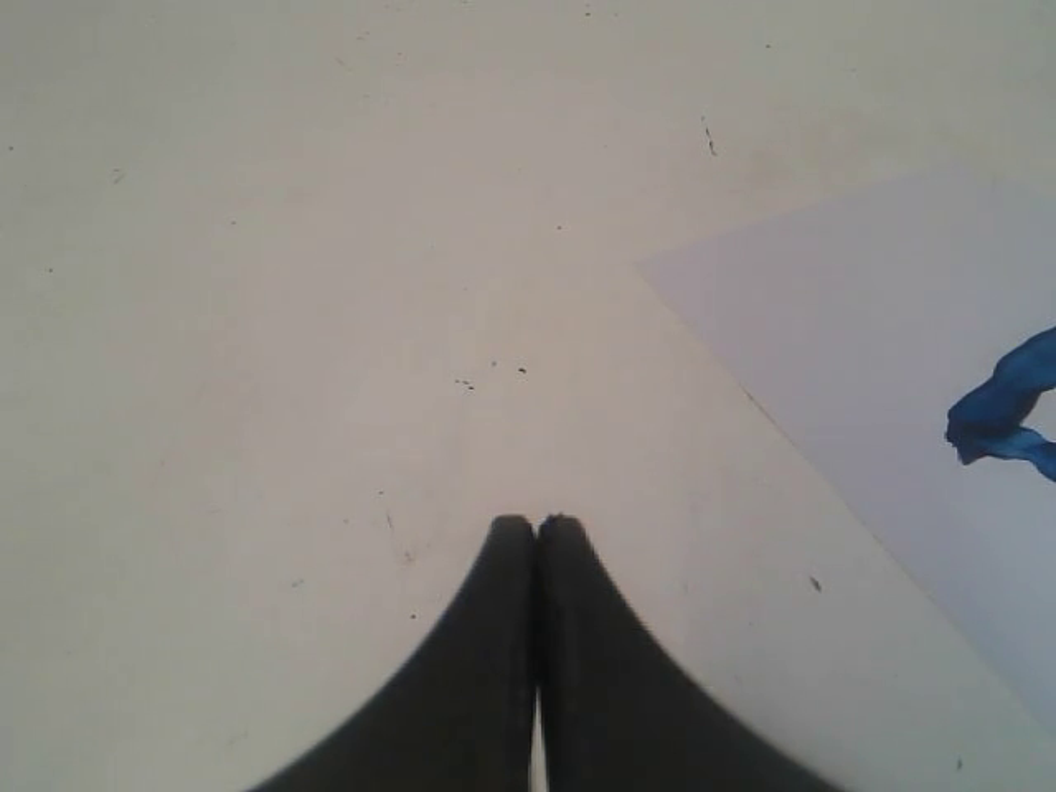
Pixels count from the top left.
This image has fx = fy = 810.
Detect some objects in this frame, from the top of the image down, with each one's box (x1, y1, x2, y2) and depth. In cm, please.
- white paper sheet: [644, 170, 1056, 731]; 34.5 cm
- blue cloth: [945, 327, 1056, 482]; 30.3 cm

